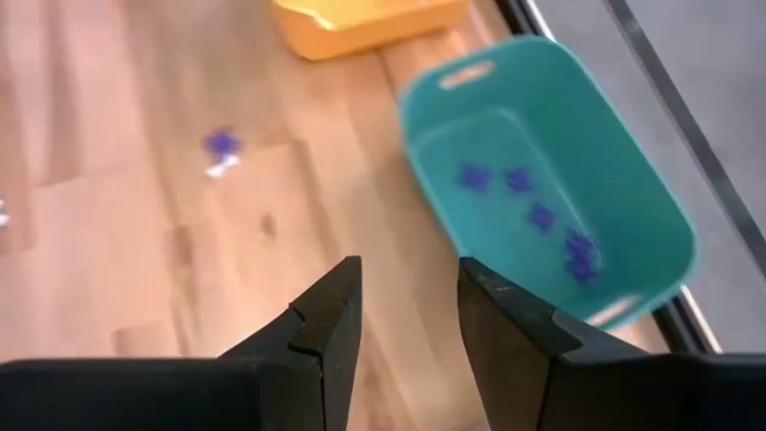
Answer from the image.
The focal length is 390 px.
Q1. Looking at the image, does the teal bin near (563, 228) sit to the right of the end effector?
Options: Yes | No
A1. Yes

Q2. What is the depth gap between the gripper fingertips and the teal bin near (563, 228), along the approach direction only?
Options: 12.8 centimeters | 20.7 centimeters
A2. 20.7 centimeters

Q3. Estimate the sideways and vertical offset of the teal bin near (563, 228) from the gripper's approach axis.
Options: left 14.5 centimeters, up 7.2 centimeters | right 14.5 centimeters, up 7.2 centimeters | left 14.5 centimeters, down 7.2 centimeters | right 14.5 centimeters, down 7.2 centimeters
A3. right 14.5 centimeters, down 7.2 centimeters

